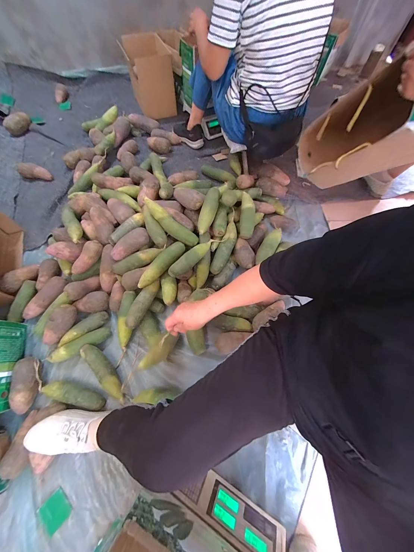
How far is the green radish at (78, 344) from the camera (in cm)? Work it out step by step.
Endpoints: (47, 360), (110, 330)
Physical span ≈ 23.7 cm
Apparent span = √((110 - 47)² + (360 - 330)²) = 70 px
Focal length ≈ 210 px
Distance = focal length · physical span / apparent span = 210 · 23.7 / 70 = 71.1 cm
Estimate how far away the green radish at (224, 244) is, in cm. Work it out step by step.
Endpoints: (233, 215), (211, 273)
Physical span ≈ 24.4 cm
Apparent span = √((233 - 211)² + (273 - 215)²) = 62 px
Distance = focal length · physical span / apparent span = 210 · 24.4 / 62 = 82.6 cm
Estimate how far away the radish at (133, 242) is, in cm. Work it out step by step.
Endpoints: (110, 253), (148, 234)
Physical span ≈ 15.1 cm
Apparent span = √((148 - 110)² + (253 - 234)²) = 42 px
Distance = focal length · physical span / apparent span = 210 · 15.1 / 42 = 75.5 cm
